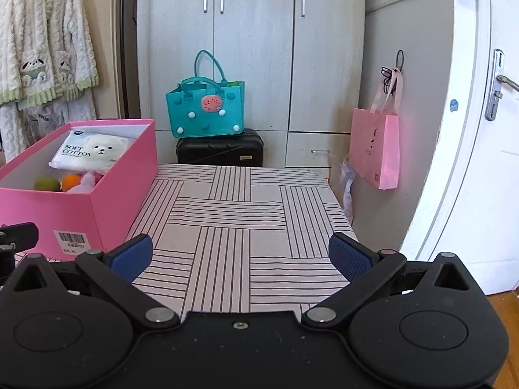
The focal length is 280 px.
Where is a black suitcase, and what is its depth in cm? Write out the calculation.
Pixel: (220, 146)
Endpoints: (176, 145), (263, 148)
Apparent size = √((263 − 176)² + (148 − 145)²) = 87 px
Actual size ≈ 34.4 cm
Depth = focal length × actual size ÷ apparent size = 280 × 34.4 ÷ 87 = 110.7 cm
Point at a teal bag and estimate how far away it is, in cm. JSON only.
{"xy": [206, 107], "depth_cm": 101.6}
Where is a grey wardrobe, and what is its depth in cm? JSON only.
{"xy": [253, 30], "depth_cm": 106.1}
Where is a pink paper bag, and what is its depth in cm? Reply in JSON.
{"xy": [375, 143], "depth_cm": 89.2}
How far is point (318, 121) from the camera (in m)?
1.25
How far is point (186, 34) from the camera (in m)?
1.06
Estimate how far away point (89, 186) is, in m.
0.36
